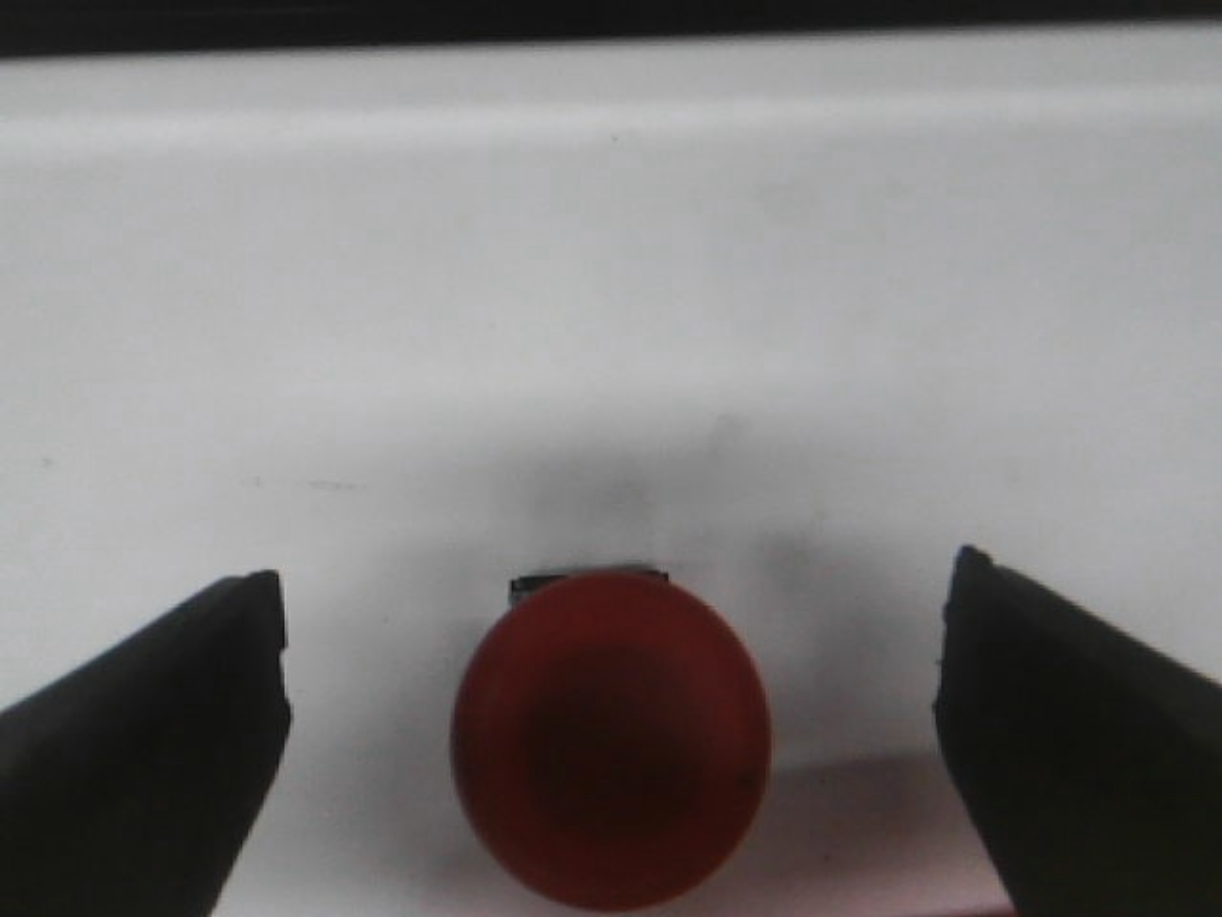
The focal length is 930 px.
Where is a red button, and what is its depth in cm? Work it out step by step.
Pixel: (608, 740)
Opposite edges: (453, 741), (768, 741)
Size in the image = 768 - 453 = 315 px
Physical size ≈ 3.9 cm
Distance = focal length * physical size / size in the image = 930 * 3.9 / 315 = 11.5 cm
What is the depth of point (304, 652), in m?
0.19
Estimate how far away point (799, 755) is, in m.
0.19
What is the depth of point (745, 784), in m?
0.11
